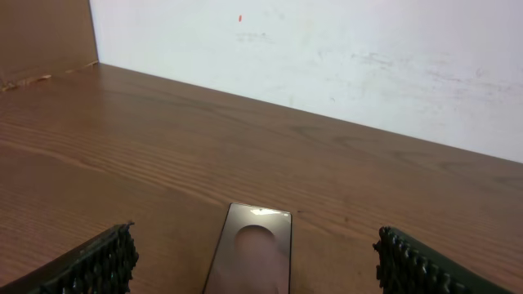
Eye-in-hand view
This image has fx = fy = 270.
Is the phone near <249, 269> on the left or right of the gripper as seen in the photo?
Left, as far as I can tell.

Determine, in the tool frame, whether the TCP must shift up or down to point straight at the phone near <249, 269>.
Go down.

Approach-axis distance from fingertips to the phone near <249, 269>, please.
The phone near <249, 269> is 113 mm ahead.

